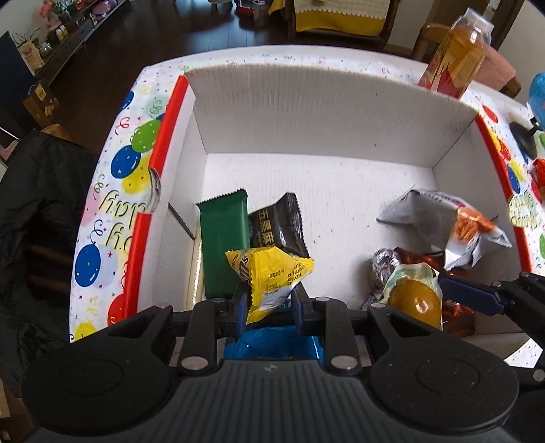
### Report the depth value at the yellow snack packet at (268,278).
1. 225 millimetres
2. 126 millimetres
2

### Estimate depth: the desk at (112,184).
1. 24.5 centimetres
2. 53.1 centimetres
1

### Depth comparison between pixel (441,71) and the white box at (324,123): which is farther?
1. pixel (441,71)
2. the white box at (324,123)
1

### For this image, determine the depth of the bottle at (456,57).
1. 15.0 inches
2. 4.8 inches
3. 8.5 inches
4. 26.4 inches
3

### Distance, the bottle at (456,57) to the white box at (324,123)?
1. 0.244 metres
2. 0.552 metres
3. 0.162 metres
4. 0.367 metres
1

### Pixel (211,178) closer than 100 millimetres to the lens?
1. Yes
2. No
2

